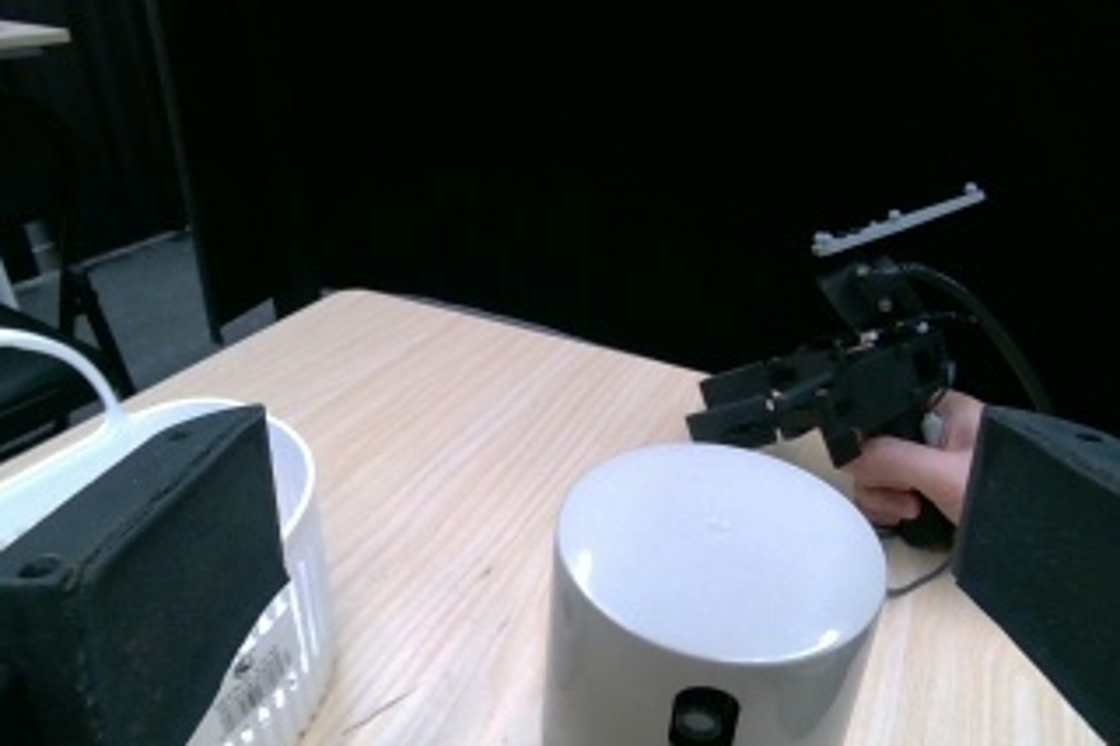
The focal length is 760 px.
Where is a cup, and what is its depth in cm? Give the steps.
Pixel: (708, 628)
Edge pixels: (551, 628), (869, 645)
Apparent span = √((869 - 551)² + (645 - 628)²) = 318 px
Physical span ≈ 5.1 cm
Depth = focal length · physical span / apparent span = 760 · 5.1 / 318 = 12.2 cm
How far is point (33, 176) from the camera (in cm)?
88.2
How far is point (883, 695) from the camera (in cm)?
32.0
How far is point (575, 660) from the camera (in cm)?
12.9
